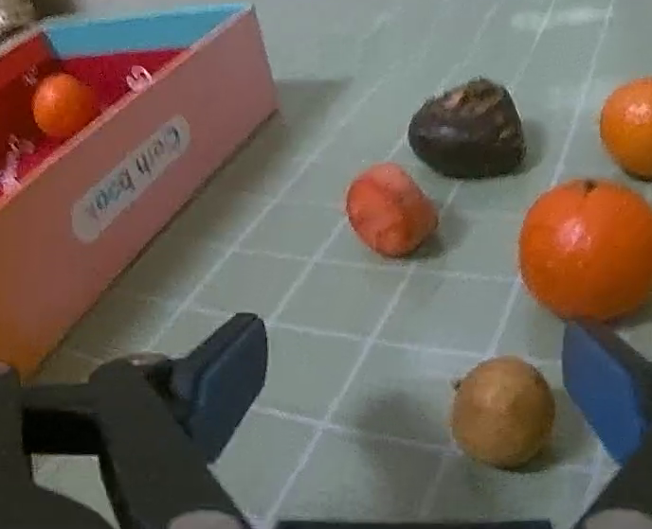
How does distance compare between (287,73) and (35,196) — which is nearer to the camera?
(35,196)

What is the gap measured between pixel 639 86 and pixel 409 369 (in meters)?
0.127

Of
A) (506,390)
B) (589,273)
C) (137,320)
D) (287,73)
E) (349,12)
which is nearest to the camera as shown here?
(506,390)

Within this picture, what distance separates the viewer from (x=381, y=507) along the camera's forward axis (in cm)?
16.2

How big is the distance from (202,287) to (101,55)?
21.1cm

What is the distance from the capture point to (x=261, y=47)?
33.8cm

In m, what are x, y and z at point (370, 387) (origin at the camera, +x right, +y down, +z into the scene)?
(0.012, 0.034, 0.195)

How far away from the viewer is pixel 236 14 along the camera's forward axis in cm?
31.8

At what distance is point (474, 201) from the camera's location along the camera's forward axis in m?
0.253

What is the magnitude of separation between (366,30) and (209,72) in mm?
164

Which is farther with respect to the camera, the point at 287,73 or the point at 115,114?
the point at 287,73

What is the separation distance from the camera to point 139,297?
0.255m

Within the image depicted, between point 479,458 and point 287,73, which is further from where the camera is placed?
point 287,73

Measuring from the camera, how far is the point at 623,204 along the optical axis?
17.4 cm

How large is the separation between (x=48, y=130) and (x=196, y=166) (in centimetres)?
12.4

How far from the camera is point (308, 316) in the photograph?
0.226m

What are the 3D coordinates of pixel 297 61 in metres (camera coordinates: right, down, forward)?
(-0.019, -0.121, 0.412)

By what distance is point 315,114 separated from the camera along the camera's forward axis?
34.6cm

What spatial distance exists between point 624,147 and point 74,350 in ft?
0.670

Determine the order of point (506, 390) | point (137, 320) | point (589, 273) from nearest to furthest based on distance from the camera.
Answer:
point (506, 390)
point (589, 273)
point (137, 320)

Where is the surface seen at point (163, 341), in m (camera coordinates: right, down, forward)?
(-0.055, 0.026, 0.233)

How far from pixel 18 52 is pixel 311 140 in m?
0.202

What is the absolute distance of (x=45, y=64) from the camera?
40.3cm
